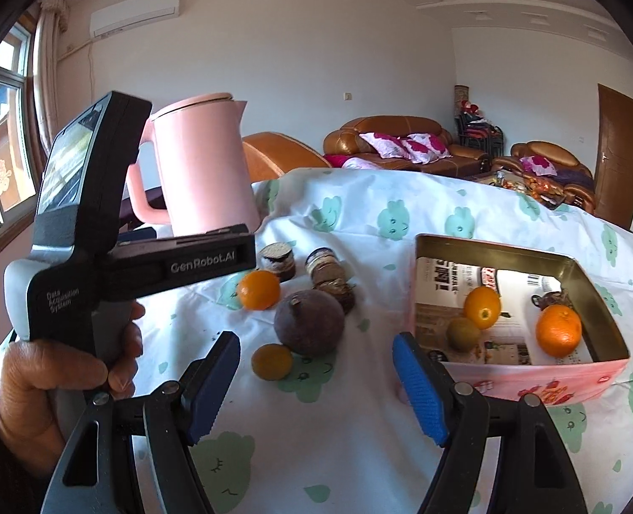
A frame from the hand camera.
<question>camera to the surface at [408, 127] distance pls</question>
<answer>276.9 centimeters</answer>
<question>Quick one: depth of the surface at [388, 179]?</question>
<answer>36.1 centimeters</answer>
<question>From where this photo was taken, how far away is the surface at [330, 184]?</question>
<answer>38.3 centimeters</answer>
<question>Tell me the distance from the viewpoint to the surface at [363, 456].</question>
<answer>11.4 centimeters</answer>
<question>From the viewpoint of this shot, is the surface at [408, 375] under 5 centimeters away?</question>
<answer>no</answer>
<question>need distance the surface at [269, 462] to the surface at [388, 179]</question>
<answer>36.5 centimeters</answer>
